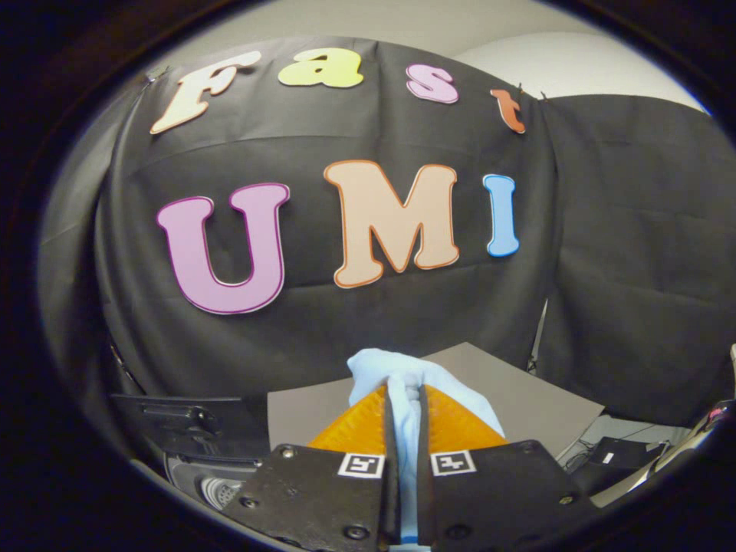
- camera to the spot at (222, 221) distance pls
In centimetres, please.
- Roughly 44.3 cm.
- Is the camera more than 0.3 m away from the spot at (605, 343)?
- Yes.
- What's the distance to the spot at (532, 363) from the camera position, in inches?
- Roughly 38.1 in.
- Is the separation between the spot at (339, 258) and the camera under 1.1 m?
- Yes.
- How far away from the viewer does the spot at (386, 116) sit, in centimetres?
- Roughly 49.8 cm.
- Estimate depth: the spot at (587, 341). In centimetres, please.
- Roughly 70.8 cm.
